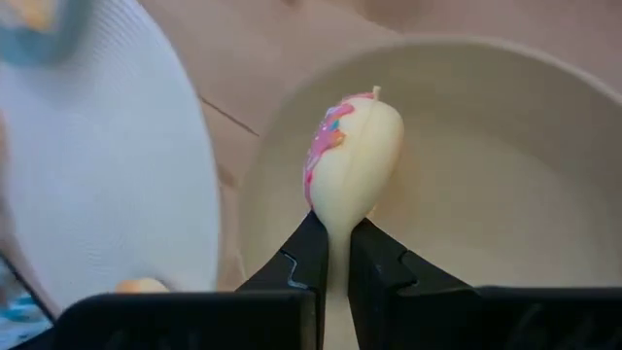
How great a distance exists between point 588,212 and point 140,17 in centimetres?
28.7

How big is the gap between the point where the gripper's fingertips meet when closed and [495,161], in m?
0.081

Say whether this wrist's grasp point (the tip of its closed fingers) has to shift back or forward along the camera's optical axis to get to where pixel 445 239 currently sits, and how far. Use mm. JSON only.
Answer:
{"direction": "forward", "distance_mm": 46}

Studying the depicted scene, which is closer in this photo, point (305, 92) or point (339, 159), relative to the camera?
point (339, 159)

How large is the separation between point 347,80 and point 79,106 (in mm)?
258

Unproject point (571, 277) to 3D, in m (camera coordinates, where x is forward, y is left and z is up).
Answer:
(0.133, -0.112, -0.044)

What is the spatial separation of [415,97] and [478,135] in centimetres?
3.4

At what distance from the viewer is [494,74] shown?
136 millimetres

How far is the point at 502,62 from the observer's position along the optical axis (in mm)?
134

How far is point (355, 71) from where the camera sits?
16.4 centimetres

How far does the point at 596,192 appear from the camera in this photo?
0.122 metres

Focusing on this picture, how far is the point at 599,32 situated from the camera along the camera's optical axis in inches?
4.68

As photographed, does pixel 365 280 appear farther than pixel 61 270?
No

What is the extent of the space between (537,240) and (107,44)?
1.032 feet

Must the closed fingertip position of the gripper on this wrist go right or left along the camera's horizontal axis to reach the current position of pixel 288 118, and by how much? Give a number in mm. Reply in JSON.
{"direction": "left", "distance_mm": 23}

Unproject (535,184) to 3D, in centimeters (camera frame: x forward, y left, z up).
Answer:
(13.3, -9.6, -0.4)

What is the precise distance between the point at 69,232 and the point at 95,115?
14.9 centimetres

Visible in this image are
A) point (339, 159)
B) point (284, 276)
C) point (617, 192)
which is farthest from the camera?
point (617, 192)

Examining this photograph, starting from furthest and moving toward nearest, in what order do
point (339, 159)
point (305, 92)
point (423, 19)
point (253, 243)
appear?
point (253, 243) > point (305, 92) > point (423, 19) > point (339, 159)

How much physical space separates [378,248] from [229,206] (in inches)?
6.40

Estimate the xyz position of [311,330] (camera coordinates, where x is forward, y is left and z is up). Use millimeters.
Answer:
(37, 0, -18)

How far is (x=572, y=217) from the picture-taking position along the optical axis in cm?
12.8

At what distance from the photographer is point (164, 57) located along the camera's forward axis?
224 mm

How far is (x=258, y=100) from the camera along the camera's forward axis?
0.195 metres

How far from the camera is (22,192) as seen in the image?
1.222ft

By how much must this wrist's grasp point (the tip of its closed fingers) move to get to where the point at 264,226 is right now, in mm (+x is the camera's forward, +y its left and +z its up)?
(101, 40, -16)

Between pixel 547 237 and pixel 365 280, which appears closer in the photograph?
pixel 365 280
